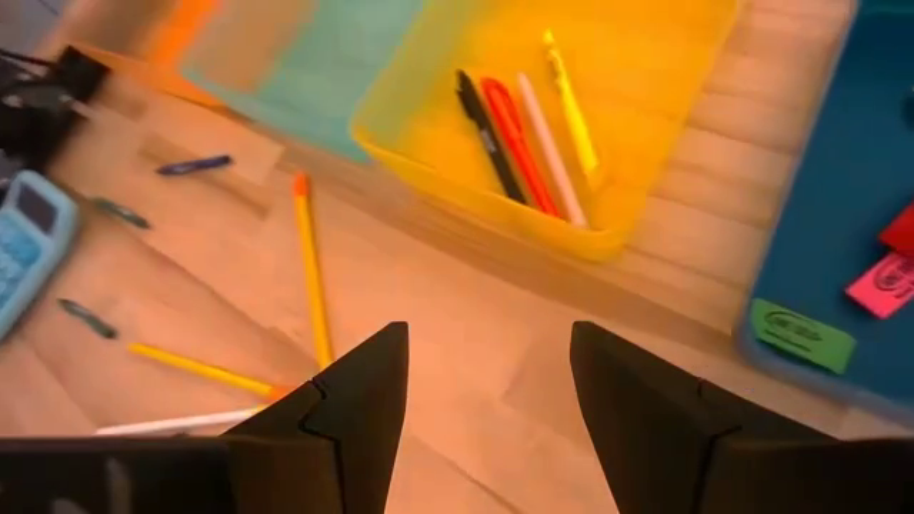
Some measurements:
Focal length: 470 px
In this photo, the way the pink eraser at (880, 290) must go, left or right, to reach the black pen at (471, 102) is left.
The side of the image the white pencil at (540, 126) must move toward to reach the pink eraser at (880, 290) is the right.
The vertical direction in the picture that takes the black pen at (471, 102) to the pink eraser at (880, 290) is down.
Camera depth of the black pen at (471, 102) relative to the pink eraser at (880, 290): farther.
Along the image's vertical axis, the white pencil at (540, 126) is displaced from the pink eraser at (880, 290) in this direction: up.
